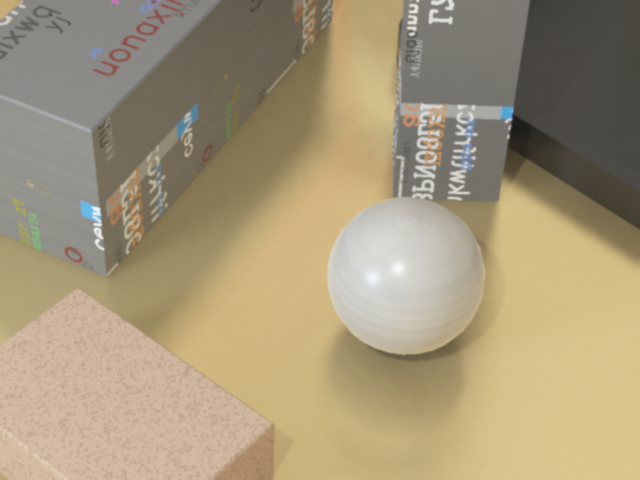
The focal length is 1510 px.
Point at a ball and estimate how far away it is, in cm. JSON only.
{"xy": [406, 275], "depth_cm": 51.5}
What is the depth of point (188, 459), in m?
0.482
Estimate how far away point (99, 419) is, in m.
0.493
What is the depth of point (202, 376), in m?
0.507
